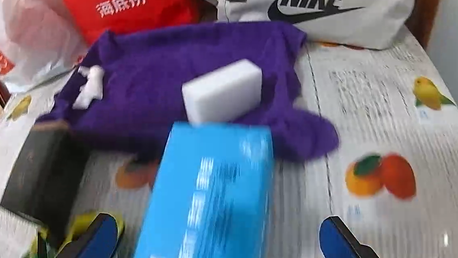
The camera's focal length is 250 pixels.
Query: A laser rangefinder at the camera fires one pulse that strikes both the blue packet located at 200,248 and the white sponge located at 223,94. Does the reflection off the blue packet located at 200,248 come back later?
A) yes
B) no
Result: B
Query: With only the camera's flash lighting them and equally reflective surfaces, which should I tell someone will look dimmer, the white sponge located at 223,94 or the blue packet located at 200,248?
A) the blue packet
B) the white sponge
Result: B
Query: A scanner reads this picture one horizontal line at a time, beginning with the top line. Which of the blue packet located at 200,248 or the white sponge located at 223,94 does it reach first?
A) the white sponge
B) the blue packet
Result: A
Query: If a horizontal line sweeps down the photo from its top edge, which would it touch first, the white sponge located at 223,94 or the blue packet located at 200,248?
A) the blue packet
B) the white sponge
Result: B
